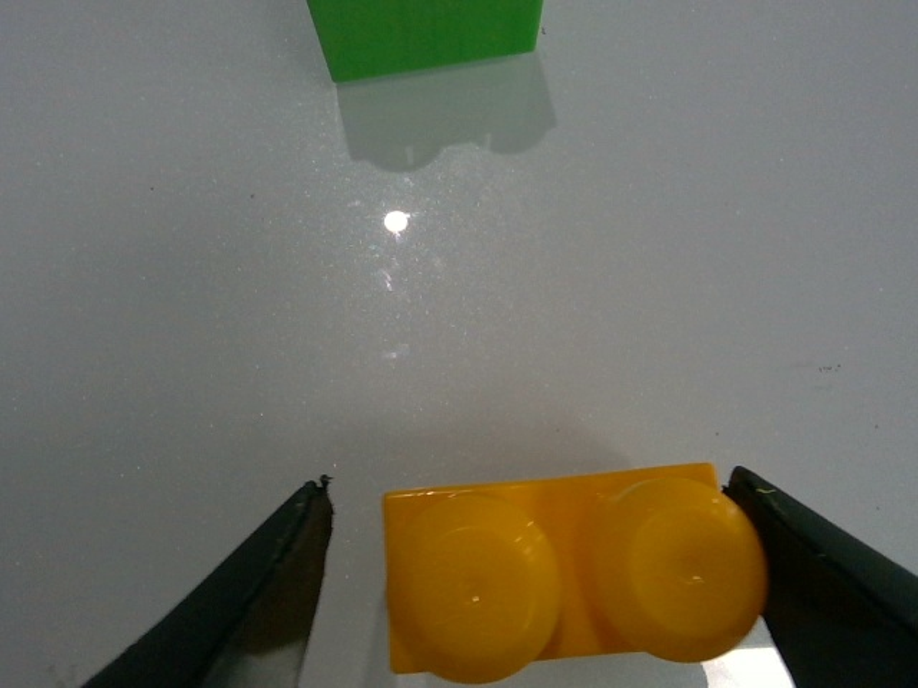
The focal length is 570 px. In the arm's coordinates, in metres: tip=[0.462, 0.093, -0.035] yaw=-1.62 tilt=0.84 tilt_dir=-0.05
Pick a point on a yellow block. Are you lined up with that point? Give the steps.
Yellow block: pixel (567, 566)
Going straight down, the gripper lands at: (509, 472)
Error right in the picture ≈ 0.009 m
Error up in the picture ≈ -0.016 m
Picture right, in the arm's axes = (cos(yaw), sin(yaw)) = (cos(-1.62), sin(-1.62)) = (-0.049, -0.999)
Picture up, in the arm's axes = (-sin(yaw), cos(yaw)) = (0.999, -0.049)
Move = error right · picture right + error up · picture up = 0.009 · (-0.049, -0.999) + (-0.016) · (0.999, -0.049) = (-0.016, -0.008) m
Target = tip + move = (0.462, 0.093) + (-0.016, -0.008) = (0.446, 0.085) m
Length of the move = √((-0.016)² + (-0.008)²) = 0.018 m
Lined up (within 0.02 m)? 0.018 < 0.02, so yes
